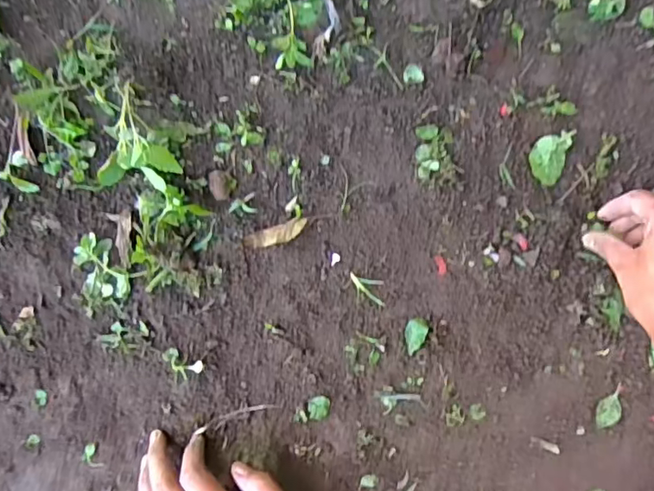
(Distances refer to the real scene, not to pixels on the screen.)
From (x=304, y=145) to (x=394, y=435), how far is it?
0.27m

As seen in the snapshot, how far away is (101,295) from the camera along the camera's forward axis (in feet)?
1.57

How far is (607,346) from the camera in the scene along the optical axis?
0.52m

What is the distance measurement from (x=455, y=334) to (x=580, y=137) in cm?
21.4

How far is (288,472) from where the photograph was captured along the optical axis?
0.50 meters

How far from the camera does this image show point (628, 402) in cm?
52.7

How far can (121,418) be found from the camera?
0.49m

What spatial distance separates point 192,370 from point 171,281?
0.08 meters

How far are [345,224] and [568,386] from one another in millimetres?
262

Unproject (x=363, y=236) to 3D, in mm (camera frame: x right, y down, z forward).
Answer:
(33, -8, 500)

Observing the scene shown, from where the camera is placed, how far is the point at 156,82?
0.47 m

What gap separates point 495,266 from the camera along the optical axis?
0.51 metres

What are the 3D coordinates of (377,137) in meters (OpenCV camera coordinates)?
(0.045, -0.096, 0.495)

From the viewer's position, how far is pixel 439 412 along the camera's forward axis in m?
0.51

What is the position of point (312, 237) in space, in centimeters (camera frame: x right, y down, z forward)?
(-1.3, -0.7, 49.8)

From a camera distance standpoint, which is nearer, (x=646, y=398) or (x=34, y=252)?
(x=34, y=252)

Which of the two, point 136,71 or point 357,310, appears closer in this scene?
point 136,71

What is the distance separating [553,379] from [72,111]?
49.7cm

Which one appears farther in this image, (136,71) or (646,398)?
(646,398)

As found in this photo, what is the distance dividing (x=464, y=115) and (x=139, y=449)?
416 mm

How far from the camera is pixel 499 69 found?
495 mm
